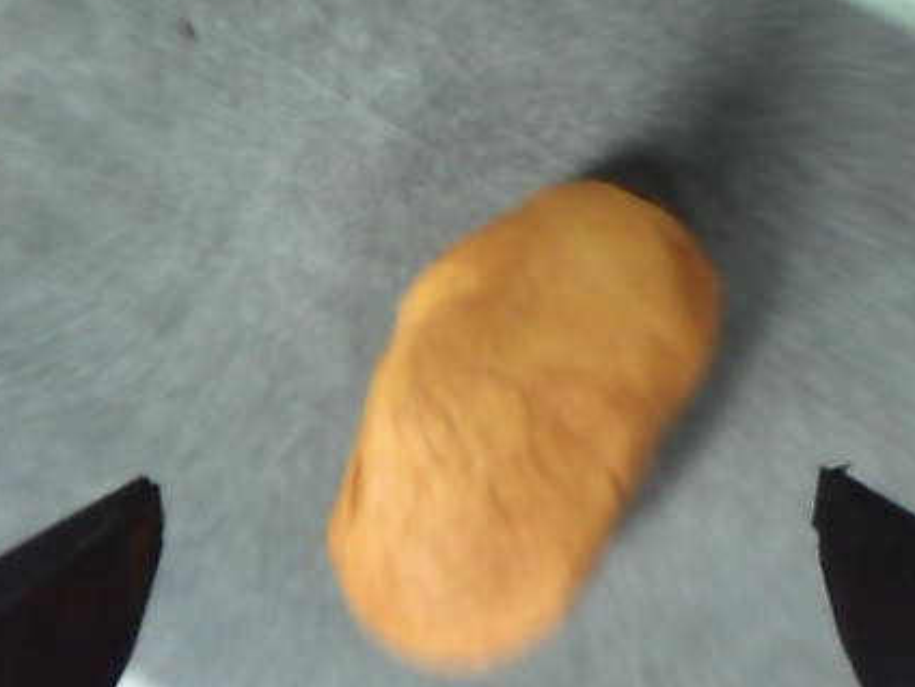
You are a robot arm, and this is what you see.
forward reach from the fingertips to the potato located at (525,418) (centimetres): 3
